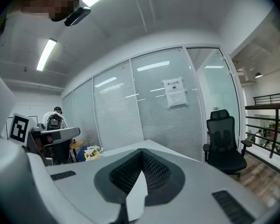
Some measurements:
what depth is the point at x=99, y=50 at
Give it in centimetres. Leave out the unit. 180.2
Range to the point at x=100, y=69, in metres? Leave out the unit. 1.763
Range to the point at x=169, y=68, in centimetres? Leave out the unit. 125.3
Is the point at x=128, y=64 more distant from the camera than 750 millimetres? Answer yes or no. yes
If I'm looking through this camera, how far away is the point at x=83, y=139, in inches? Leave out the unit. 79.7
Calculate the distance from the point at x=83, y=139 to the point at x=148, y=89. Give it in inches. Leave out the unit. 97.7
